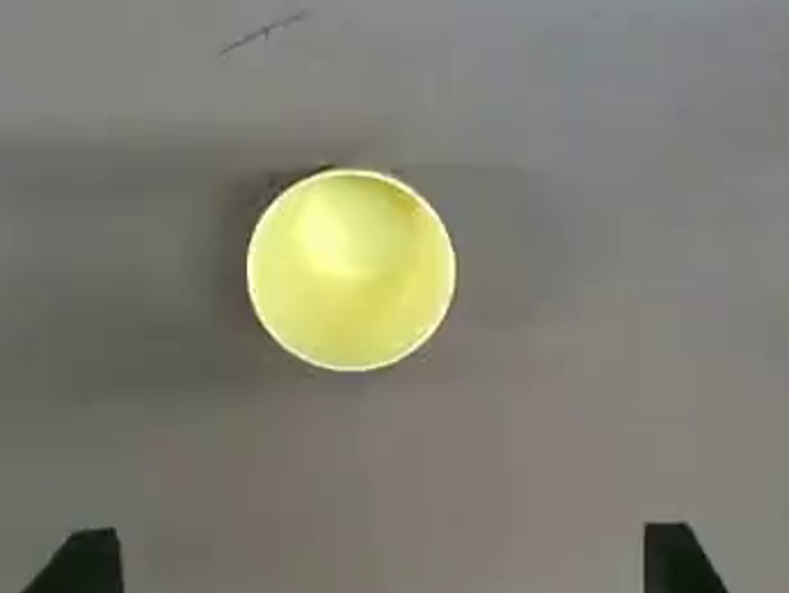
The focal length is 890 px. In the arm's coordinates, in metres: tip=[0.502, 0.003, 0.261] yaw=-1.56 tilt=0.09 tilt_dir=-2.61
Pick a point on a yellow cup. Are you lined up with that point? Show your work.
Yellow cup: pixel (351, 269)
Going straight down, the gripper lands at: (398, 248)
Offset right in the picture ≈ -0.020 m
Offset up in the picture ≈ -0.010 m
Picture right, in the arm's axes = (cos(yaw), sin(yaw)) = (cos(-1.56), sin(-1.56)) = (0.011, -1.000)
Picture up, in the arm's axes = (-sin(yaw), cos(yaw)) = (1.000, 0.011)
Move = offset right * picture right + offset up * picture up = -0.020 * (0.011, -1.000) + (-0.010) * (1.000, 0.011) = (-0.010, 0.020) m
Target = tip + move = (0.502, 0.003) + (-0.010, 0.020) = (0.492, 0.023) m
Length of the move = sqrt((-0.010)^2 + 0.020^2) = 0.022 m
Lined up (within 0.02 m)? 0.022 >= 0.02, so no
